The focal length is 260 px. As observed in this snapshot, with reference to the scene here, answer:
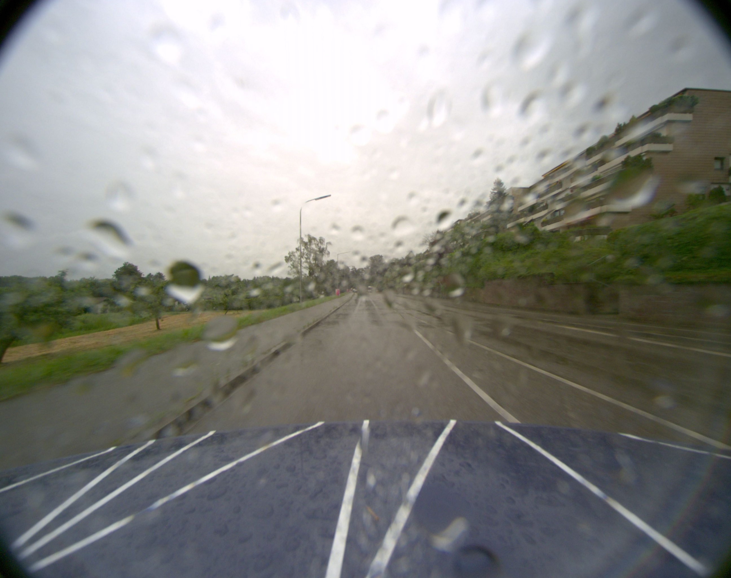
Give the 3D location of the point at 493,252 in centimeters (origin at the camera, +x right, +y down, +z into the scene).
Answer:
(1129, -354, 2291)

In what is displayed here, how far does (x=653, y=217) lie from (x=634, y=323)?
718 inches

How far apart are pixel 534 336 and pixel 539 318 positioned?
13.9 ft

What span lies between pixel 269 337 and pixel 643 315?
13.5 meters

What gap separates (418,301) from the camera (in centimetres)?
2951

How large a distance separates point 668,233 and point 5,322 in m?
27.4

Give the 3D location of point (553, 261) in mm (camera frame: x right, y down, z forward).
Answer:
(11439, -1849, 15719)

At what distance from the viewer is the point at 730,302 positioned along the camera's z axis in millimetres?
7345

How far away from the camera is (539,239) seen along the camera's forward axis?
59.5 feet

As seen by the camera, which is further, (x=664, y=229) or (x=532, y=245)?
(x=532, y=245)

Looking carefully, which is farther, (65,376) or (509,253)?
(509,253)

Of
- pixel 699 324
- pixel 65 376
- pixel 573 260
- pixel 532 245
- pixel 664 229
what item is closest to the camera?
pixel 65 376

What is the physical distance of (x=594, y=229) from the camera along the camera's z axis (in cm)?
2331

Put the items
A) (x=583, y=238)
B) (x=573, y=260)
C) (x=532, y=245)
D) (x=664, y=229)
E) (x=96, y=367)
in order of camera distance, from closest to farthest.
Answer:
(x=96, y=367), (x=664, y=229), (x=573, y=260), (x=532, y=245), (x=583, y=238)

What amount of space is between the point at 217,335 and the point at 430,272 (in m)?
37.2

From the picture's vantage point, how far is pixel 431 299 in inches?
1250

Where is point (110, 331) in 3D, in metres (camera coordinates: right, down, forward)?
(-27.34, 4.19, 27.32)

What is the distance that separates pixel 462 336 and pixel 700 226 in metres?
8.06

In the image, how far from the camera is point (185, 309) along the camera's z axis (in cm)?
4755

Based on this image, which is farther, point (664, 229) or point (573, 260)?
point (573, 260)

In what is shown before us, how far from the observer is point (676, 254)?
8.51 metres

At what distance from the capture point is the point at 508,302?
58.4ft

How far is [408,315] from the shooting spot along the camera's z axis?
15.1 meters
